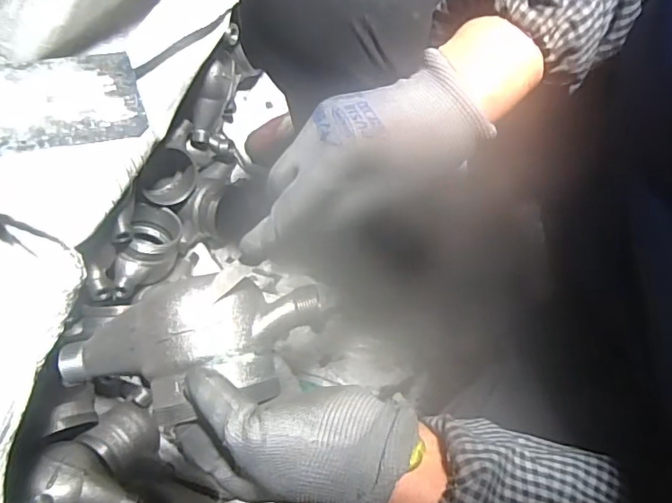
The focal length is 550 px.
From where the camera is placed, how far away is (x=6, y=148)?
1.696 feet

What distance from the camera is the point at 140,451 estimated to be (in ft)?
2.181

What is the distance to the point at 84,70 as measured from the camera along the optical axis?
1.903ft

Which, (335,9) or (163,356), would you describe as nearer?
(163,356)

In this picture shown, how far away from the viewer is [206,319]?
1.033 ft

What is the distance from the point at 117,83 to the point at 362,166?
1.358 feet

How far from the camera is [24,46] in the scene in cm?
55.6

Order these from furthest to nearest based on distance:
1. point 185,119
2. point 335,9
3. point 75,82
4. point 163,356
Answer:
1. point 185,119
2. point 75,82
3. point 335,9
4. point 163,356

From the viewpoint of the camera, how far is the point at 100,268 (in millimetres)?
621

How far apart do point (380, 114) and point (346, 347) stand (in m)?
0.484

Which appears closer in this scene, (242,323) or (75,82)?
(242,323)

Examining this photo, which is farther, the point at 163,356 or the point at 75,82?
the point at 75,82

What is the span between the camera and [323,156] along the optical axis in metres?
0.271

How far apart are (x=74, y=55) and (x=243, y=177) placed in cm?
26.9

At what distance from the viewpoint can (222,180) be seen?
0.764m

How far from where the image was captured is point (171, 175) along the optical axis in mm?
738

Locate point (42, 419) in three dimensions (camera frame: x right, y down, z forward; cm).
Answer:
(-31.5, 17.9, 60.3)

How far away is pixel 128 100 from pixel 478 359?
0.521 metres

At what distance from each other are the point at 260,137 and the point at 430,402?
1.403 feet

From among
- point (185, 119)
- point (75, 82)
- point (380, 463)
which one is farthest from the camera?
point (185, 119)

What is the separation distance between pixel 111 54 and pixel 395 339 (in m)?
0.480

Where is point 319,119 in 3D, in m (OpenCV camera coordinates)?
(-0.009, -0.069, 0.283)

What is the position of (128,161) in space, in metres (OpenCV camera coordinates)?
(-0.211, -0.093, 0.558)
